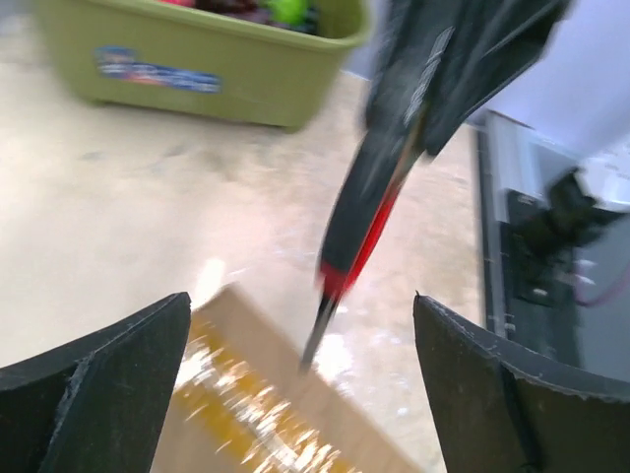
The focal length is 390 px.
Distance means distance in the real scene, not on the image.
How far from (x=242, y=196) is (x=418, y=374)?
0.30 meters

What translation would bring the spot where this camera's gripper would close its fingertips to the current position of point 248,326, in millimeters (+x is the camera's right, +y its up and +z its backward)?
(-42, -36, -119)

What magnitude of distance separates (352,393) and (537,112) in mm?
645

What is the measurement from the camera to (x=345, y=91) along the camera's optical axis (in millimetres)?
643

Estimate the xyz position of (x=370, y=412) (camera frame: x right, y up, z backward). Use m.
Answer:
(0.052, -0.183, -0.405)

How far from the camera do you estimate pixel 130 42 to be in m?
0.38

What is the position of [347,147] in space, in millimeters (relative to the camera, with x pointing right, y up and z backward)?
(40, 139, -581)

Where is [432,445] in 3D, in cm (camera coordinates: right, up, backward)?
(12.0, -22.1, -40.8)

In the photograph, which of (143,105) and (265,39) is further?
(143,105)

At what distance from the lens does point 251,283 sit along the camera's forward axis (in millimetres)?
430

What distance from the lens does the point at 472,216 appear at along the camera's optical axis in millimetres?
599

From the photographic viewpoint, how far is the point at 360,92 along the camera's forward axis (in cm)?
65.6

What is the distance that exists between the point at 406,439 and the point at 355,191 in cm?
35.2

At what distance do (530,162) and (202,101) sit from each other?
1.922 feet

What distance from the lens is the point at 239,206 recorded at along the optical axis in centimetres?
47.2

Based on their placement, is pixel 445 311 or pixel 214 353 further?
pixel 214 353

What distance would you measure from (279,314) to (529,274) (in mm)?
378

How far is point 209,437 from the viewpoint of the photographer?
0.23m

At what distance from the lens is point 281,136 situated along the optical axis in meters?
0.55

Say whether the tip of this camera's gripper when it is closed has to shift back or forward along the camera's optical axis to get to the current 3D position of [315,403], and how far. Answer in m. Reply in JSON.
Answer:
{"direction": "forward", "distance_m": 0.108}

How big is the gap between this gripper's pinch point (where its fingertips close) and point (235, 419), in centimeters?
12.9

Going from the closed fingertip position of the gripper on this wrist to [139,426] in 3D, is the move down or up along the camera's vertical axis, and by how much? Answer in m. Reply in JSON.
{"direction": "down", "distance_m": 0.027}

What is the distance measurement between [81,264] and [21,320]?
0.07m

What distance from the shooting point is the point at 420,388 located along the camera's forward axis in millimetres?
435

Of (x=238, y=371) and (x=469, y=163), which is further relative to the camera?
(x=469, y=163)

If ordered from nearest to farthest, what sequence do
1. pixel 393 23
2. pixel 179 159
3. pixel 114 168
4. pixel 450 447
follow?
1. pixel 450 447
2. pixel 393 23
3. pixel 114 168
4. pixel 179 159

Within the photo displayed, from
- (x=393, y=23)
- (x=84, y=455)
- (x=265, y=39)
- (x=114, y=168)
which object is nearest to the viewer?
(x=84, y=455)
